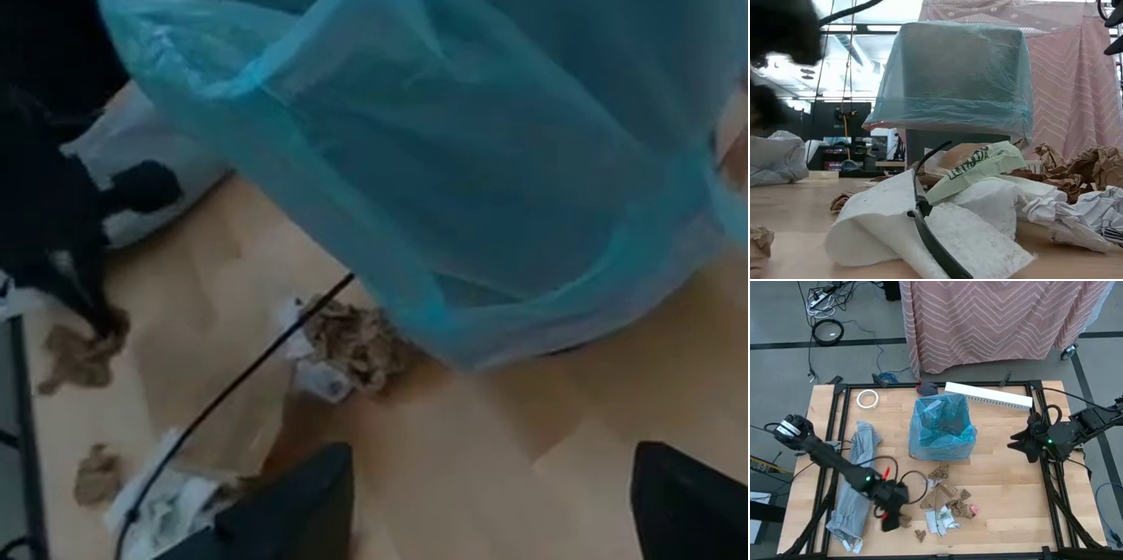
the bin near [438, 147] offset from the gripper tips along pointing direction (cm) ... 11.6
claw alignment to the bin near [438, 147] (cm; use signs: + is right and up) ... -0.7, +4.4
